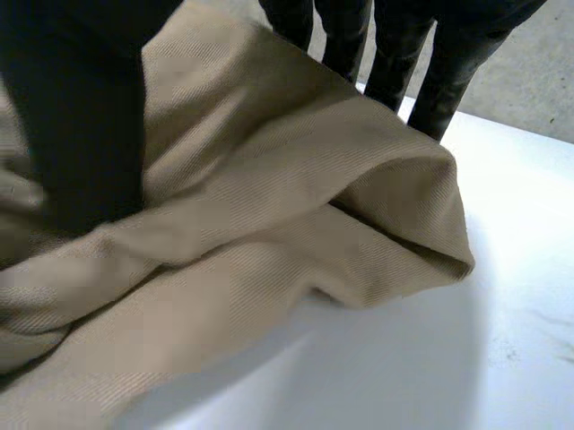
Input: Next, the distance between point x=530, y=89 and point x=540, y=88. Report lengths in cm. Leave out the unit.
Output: 0.9
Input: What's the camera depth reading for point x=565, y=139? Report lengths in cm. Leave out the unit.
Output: 40.3
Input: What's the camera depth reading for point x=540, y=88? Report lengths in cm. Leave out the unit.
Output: 40.0
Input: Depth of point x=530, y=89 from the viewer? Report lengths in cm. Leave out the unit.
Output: 40.4
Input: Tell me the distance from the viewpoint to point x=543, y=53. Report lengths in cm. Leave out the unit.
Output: 38.7
